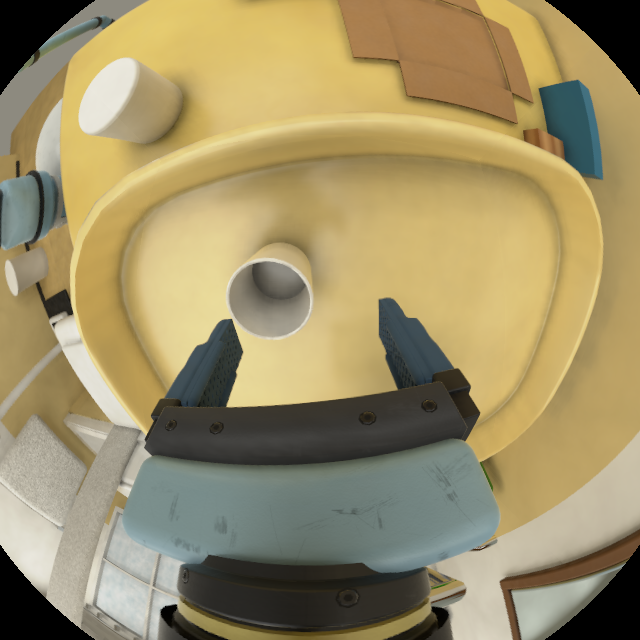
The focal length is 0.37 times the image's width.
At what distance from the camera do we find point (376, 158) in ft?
0.71

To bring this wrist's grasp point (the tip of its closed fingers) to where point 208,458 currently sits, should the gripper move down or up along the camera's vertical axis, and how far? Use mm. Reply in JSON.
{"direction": "down", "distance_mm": 32}

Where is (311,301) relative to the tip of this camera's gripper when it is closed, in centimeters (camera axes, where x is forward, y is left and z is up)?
(5.2, -0.1, 2.1)

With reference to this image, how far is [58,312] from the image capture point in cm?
114.9

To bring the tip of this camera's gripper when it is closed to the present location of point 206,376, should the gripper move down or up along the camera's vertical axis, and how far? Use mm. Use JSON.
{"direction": "down", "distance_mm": 22}

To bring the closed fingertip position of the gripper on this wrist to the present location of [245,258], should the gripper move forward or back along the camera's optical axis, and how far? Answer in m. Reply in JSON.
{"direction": "forward", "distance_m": 0.117}

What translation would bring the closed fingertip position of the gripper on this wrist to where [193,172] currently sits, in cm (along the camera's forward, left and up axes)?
(0.5, 10.2, 13.4)

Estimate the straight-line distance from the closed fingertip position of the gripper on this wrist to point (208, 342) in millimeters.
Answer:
63

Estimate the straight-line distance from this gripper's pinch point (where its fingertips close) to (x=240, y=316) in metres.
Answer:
0.10

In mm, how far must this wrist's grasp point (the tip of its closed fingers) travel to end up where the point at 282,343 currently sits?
185

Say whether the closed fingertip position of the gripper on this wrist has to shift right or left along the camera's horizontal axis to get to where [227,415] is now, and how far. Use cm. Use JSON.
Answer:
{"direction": "left", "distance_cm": 1.9}

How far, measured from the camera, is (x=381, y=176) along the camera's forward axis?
0.23 meters

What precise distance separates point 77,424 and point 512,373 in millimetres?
2719

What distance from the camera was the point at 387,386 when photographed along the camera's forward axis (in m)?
0.38

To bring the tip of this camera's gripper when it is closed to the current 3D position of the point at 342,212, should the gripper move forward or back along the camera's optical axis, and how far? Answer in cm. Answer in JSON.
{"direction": "forward", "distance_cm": 9.6}

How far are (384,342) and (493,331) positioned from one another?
1.090 feet

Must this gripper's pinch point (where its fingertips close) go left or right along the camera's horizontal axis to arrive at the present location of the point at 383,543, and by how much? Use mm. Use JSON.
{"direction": "right", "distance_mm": 21}

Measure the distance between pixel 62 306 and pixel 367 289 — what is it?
7.855 ft

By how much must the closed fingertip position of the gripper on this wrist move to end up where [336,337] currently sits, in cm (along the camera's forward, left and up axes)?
(17.6, -3.2, -2.0)

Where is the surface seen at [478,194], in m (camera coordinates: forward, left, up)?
(0.233, -0.211, 0.167)
